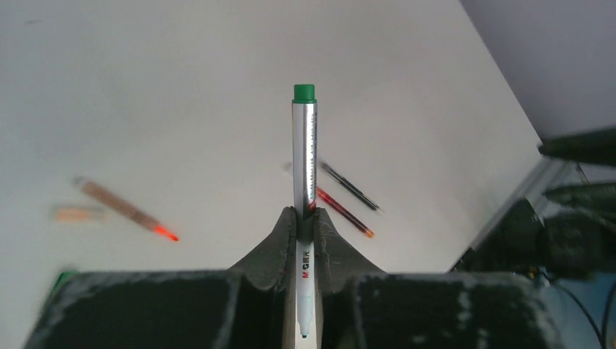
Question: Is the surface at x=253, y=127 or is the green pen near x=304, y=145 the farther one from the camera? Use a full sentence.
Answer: Of the surface at x=253, y=127 and the green pen near x=304, y=145, the one with the larger depth is the surface at x=253, y=127.

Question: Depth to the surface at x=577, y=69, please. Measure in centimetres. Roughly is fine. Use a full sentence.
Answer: From the viewpoint of this photo, the surface at x=577, y=69 is 58 centimetres away.

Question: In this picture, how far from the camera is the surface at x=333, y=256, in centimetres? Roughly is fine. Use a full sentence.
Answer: The z-distance from the camera to the surface at x=333, y=256 is 9 centimetres.

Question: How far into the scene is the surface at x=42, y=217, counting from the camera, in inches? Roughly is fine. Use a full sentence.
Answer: From where the picture was taken, the surface at x=42, y=217 is about 11 inches away.

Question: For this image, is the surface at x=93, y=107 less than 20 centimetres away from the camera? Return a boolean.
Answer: False

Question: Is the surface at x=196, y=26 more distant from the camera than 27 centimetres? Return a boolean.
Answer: True

